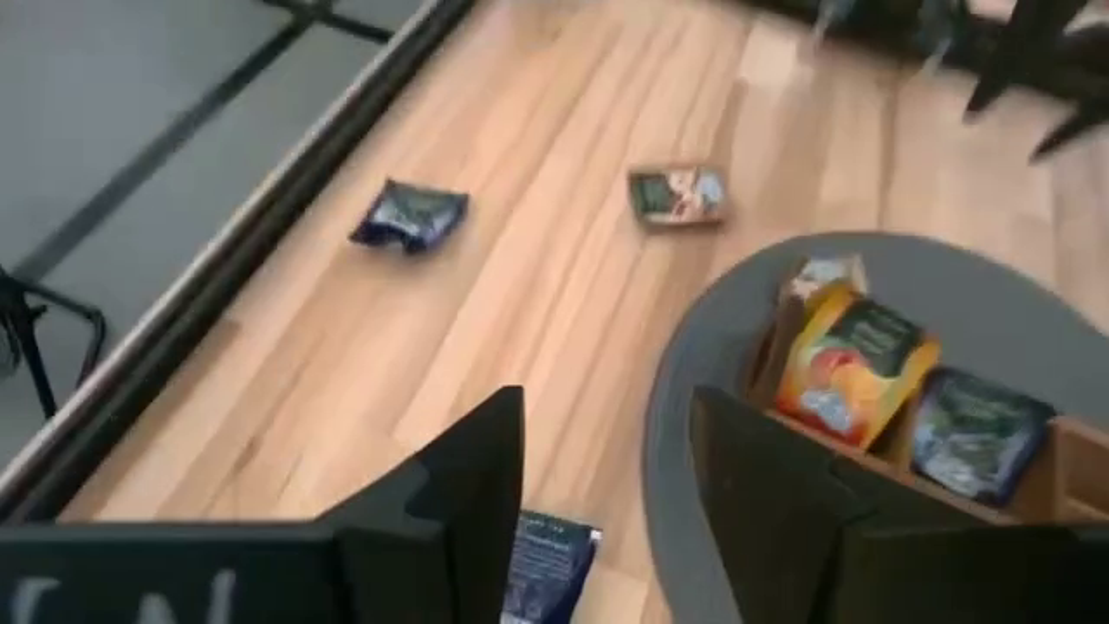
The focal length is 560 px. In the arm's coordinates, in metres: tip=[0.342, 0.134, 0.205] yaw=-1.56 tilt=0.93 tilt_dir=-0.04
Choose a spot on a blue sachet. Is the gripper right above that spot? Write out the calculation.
Blue sachet: pixel (551, 564)
Spot straight below the gripper: (556, 574)
Gap right in the image ≈ -0.002 m
Gap up in the image ≈ 0.004 m
Image right, in the arm's axes = (cos(yaw), sin(yaw)) = (cos(-1.56), sin(-1.56)) = (0.011, -1.000)
Image up, in the arm's axes = (-sin(yaw), cos(yaw)) = (1.000, 0.011)
Move = gap right × image right + gap up × image up = -0.002 × (0.011, -1.000) + 0.004 × (1.000, 0.011) = (0.004, 0.002) m
Goal = tip + move = (0.342, 0.134) + (0.004, 0.002) = (0.346, 0.136) m
Distance to move = √(0.004² + 0.002²) = 0.004 m
Lined up (within 0.02 m)? 0.004 < 0.02, so yes
